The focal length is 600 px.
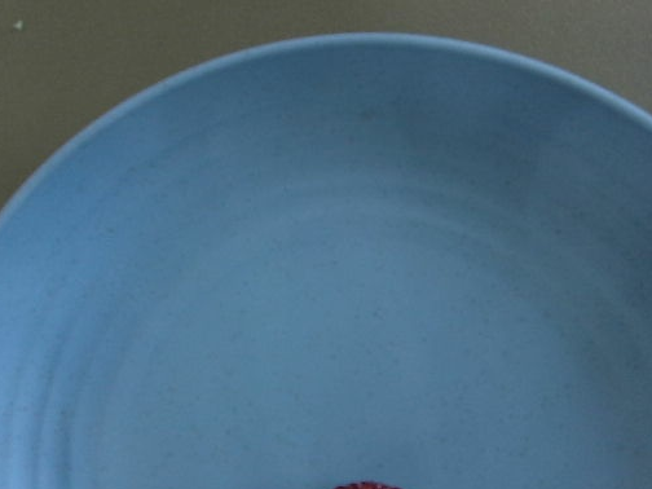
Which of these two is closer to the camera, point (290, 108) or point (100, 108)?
point (290, 108)

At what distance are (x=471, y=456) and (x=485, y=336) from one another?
0.031 meters

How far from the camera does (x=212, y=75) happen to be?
0.141 metres

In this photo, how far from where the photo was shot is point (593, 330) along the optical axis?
0.153 metres

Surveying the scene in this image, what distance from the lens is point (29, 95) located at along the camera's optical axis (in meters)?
0.177

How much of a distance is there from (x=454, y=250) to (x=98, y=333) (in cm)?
9.7

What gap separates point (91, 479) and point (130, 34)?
12.5 cm

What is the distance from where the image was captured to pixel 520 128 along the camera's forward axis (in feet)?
0.477

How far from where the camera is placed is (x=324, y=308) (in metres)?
0.160

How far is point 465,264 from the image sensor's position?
0.157 meters

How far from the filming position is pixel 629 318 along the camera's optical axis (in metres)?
0.151

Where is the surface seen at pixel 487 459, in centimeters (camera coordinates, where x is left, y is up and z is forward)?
(-4.2, -5.6, 15.4)

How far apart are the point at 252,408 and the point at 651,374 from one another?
0.337ft

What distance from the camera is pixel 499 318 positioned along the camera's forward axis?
156 millimetres

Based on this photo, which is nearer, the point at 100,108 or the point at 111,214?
the point at 111,214

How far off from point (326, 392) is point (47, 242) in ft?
0.265

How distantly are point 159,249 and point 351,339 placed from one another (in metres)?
0.056

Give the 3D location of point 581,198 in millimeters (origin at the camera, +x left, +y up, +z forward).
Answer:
(-63, 11, 148)

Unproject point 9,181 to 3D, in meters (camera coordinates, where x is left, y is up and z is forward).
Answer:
(0.094, 0.019, 0.177)

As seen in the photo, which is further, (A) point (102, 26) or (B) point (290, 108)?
(A) point (102, 26)

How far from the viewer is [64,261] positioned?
152 mm
